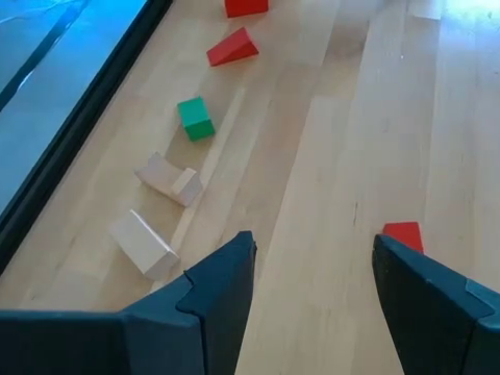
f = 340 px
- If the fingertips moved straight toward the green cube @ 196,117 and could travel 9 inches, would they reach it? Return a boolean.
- False
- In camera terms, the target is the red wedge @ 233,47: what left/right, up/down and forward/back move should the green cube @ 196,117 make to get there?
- Right by 1.3 inches, up by 4.1 inches, forward by 2.4 inches.
